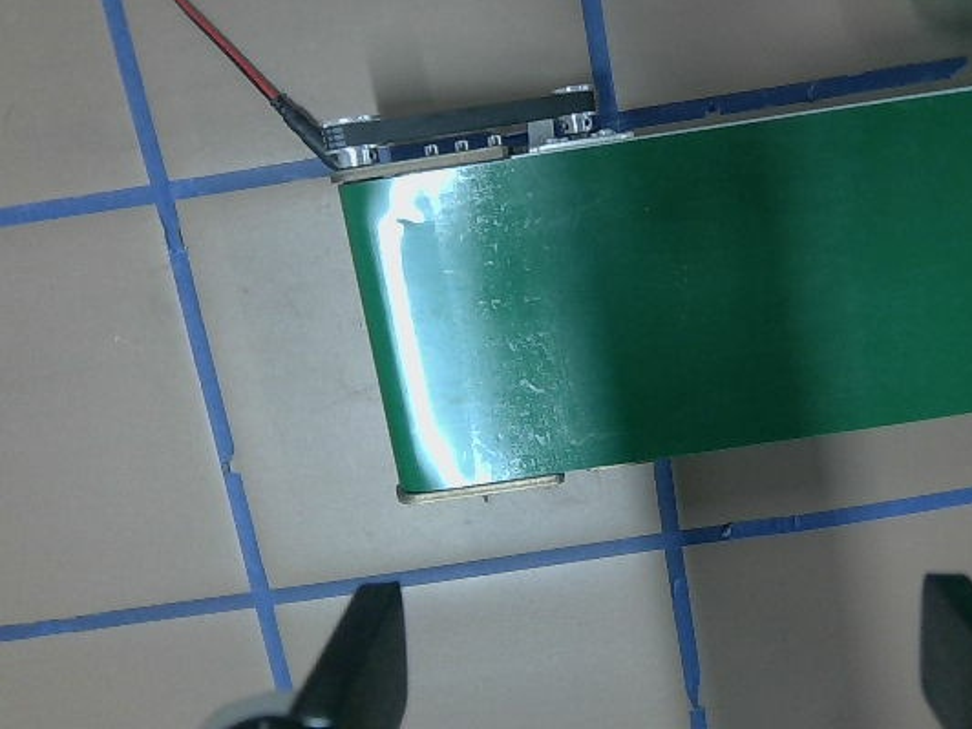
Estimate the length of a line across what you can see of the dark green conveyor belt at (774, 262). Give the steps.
Actual span: about 14.6 cm
Edge pixels: (753, 123), (800, 435)
Span in the image = sqrt((800 - 753)^2 + (435 - 123)^2) = 316 px
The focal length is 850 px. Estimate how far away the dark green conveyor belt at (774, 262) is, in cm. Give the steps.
Distance = focal length * actual span / span in the image = 850 * 14.6 / 316 = 39.3 cm
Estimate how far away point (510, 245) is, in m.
0.381
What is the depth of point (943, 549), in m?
0.490
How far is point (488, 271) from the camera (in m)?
0.383
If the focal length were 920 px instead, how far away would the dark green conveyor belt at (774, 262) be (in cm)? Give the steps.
Distance = focal length * actual span / span in the image = 920 * 14.6 / 316 = 42.5 cm
